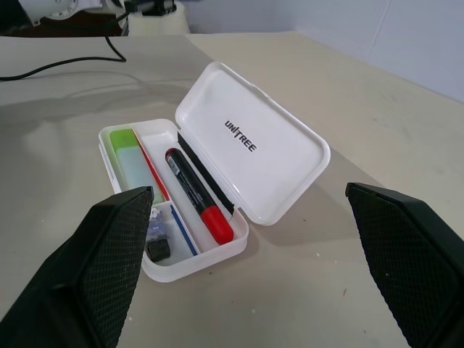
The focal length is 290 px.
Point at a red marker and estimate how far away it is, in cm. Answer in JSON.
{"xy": [210, 213], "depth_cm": 25.1}
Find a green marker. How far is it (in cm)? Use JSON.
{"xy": [138, 174], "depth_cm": 28.8}
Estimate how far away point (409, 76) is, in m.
0.68
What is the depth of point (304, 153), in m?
0.24
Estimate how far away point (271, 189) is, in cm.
25.9
